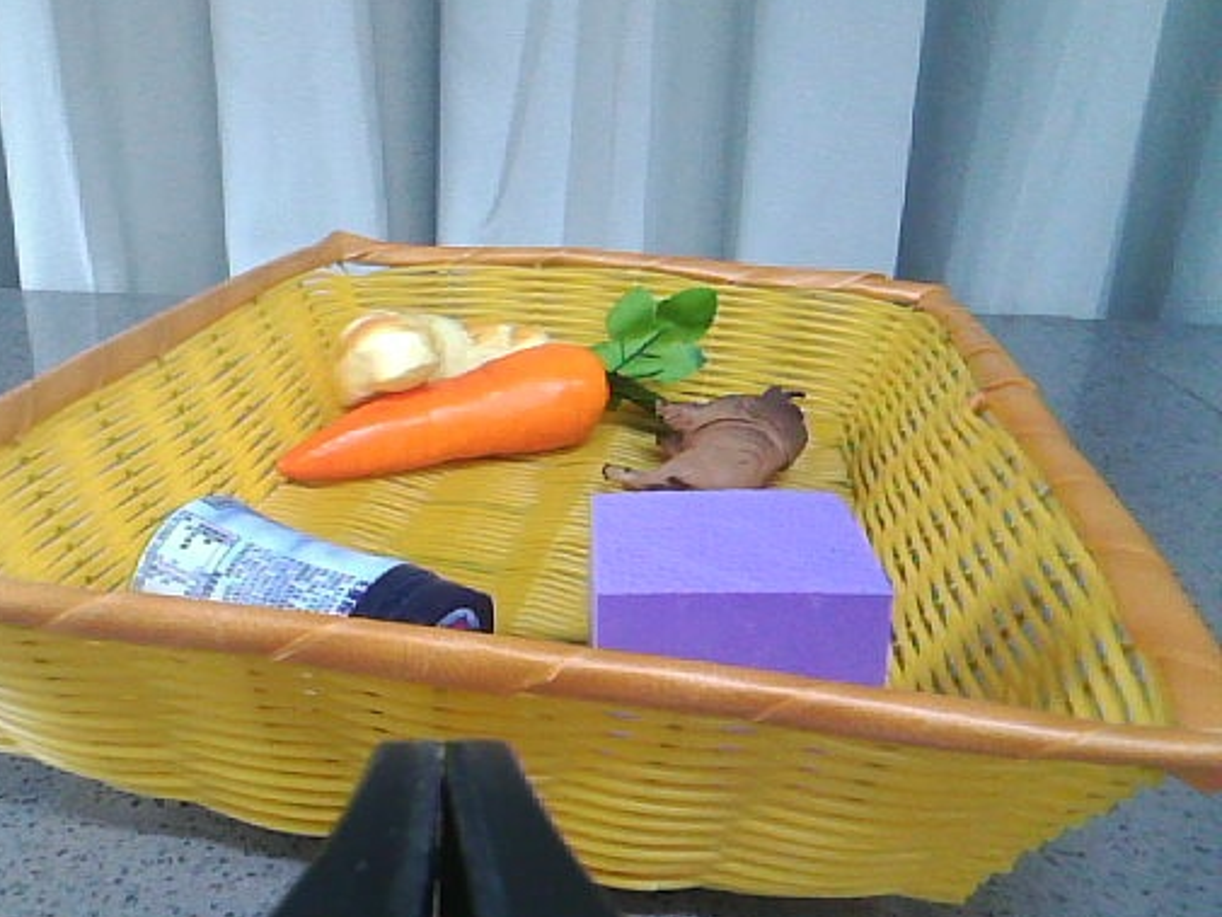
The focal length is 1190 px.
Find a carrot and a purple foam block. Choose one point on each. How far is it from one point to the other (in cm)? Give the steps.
Carrot: at (535, 398), depth ~ 46.8 cm
Purple foam block: at (719, 577), depth ~ 25.4 cm
Gap across the image ~ 6.7 cm
Depth gap = 46.8 - 25.4 = 21.4 cm
Straight-line distance = sqrt(gap across the image**2 + depth gap**2) = sqrt(6.7**2 + 21.4**2) = 22.4 cm
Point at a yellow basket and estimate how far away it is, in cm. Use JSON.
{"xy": [1058, 668], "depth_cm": 26.0}
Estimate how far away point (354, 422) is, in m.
0.451
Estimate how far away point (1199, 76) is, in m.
0.681
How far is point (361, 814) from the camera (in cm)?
9.6
